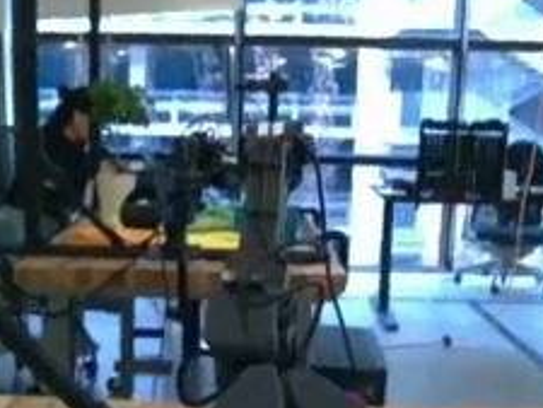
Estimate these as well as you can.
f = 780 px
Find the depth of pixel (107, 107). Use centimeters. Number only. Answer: 316.3
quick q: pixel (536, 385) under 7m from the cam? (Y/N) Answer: Y.
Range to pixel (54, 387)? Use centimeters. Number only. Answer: 80.1
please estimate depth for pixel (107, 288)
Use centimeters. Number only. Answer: 183.4
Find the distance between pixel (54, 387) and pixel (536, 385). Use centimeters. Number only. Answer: 316.7
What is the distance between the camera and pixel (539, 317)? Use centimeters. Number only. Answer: 477.8
